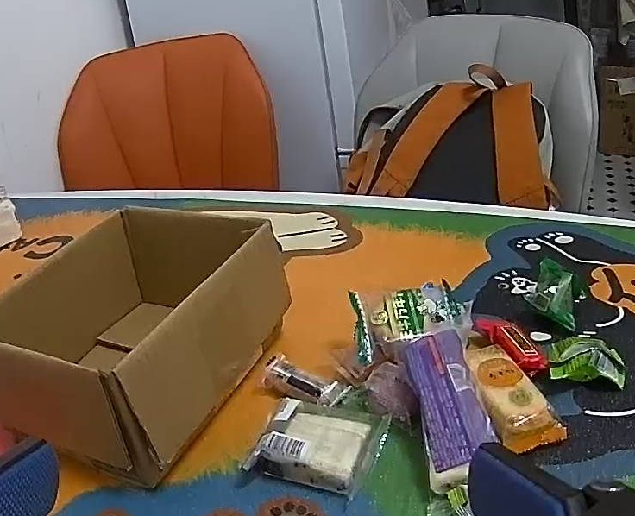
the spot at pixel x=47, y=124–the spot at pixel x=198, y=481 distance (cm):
110.7
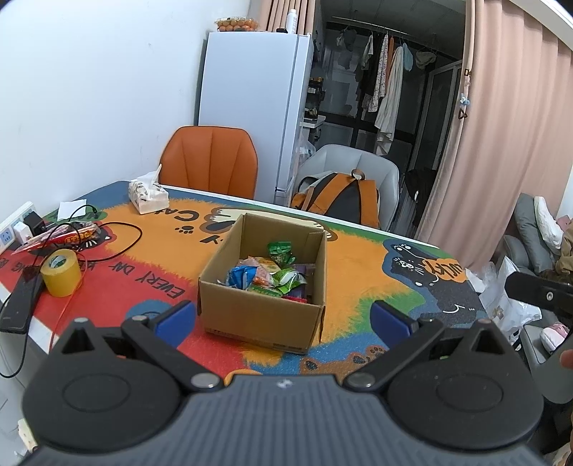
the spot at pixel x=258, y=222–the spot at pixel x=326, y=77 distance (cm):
332.0
